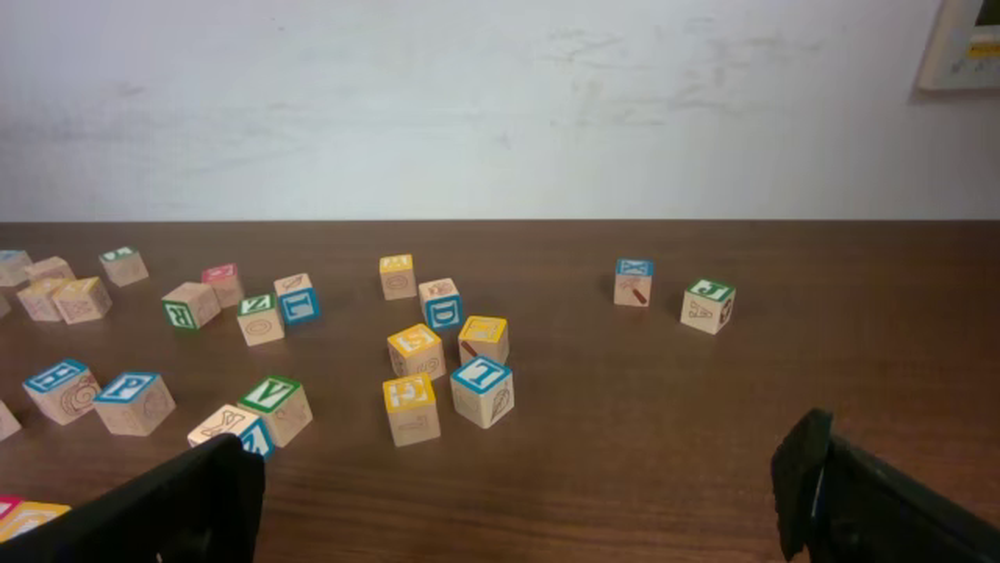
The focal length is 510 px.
The cube seen at x=411, y=404 — how wide is it in reality?
A) 5.3 cm B) 2.9 cm C) 1.6 cm D) 9.7 cm
=> B) 2.9 cm
Compute the depth of the cube seen at x=411, y=404 in camera coordinates.
A) 16.6 cm B) 8.8 cm C) 4.7 cm D) 31.1 cm
=> D) 31.1 cm
How long is the cube seen at x=411, y=404, as best you can tell?
A) 4.1 cm B) 2.2 cm C) 1.1 cm
=> A) 4.1 cm
Estimate depth: the block seen at x=133, y=404.
A) 15.3 cm B) 33.1 cm
=> B) 33.1 cm
